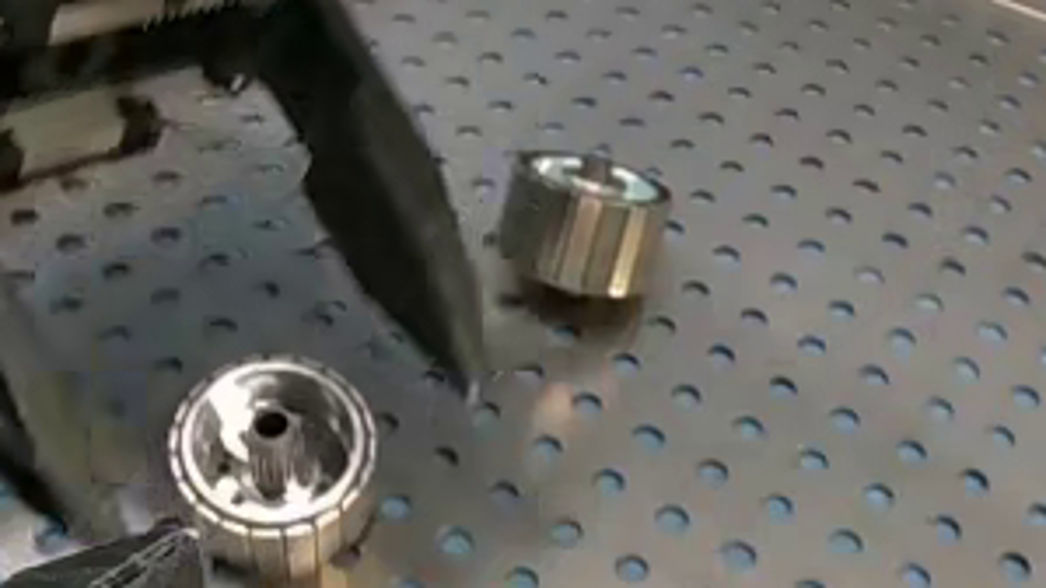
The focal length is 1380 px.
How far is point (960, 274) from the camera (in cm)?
33.1
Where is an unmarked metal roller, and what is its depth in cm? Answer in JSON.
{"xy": [582, 225], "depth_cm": 29.0}
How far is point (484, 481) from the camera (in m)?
0.274
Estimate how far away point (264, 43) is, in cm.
24.3
